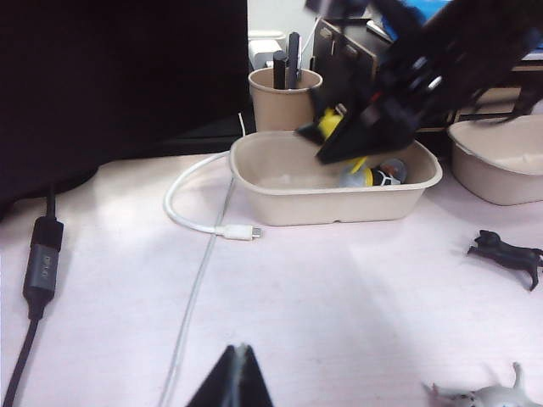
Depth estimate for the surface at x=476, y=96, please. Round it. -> Approx. 25 cm.
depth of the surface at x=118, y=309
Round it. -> Approx. 27 cm.
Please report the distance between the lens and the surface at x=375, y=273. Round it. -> Approx. 30 cm.
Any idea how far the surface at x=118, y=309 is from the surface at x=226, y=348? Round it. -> Approx. 8 cm.
